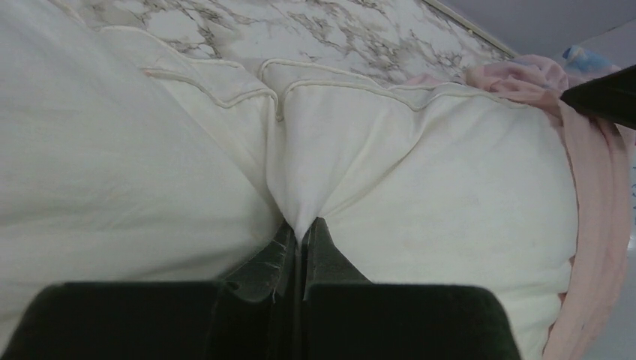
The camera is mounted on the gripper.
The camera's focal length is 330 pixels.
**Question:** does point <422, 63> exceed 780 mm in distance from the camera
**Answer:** Nope.

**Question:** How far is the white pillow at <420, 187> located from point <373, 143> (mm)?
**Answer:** ~38 mm.

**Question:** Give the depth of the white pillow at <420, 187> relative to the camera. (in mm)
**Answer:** ~189 mm.

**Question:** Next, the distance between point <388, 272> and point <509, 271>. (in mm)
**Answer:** ~109 mm.

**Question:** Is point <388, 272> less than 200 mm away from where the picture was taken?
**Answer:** Yep.

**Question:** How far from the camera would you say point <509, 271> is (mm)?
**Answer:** ~217 mm.

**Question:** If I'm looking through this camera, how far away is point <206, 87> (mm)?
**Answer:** ~167 mm.

